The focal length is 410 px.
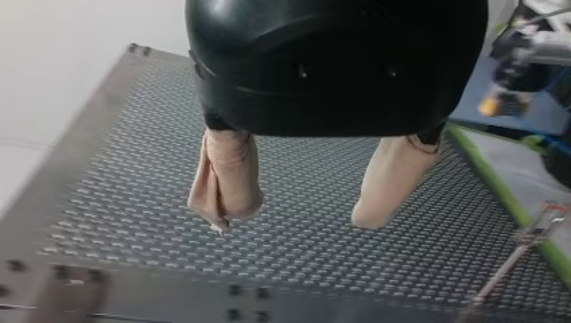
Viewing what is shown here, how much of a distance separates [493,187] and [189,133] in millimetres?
627

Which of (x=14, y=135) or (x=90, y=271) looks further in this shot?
(x=14, y=135)

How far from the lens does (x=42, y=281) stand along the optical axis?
38.4cm

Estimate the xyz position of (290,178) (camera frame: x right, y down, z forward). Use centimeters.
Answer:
(0.0, 0.6, 66.2)

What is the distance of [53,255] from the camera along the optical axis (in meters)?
0.413

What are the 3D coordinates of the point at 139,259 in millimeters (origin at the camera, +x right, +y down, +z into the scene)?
(-162, 91, 441)

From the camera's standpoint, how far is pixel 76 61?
1.333 meters

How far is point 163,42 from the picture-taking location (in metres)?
1.302

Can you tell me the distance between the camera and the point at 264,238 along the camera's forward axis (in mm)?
526

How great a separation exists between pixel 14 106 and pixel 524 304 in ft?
5.205

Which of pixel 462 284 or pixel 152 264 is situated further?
pixel 462 284

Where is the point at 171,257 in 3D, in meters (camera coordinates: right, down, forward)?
(-0.132, 0.093, 0.456)

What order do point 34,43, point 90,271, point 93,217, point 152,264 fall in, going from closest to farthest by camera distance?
point 90,271, point 152,264, point 93,217, point 34,43

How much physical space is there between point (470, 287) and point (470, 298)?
0.021 m

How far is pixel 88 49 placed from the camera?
4.306 feet

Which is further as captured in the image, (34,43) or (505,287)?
(34,43)

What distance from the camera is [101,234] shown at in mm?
452

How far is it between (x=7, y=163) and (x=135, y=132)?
104.5 centimetres

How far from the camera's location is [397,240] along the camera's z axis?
0.609 m

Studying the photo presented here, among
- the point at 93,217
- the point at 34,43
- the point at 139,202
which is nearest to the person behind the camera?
the point at 93,217

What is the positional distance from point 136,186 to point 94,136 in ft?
0.410

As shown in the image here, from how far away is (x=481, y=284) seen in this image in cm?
58.0

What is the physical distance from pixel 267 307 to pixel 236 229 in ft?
0.394
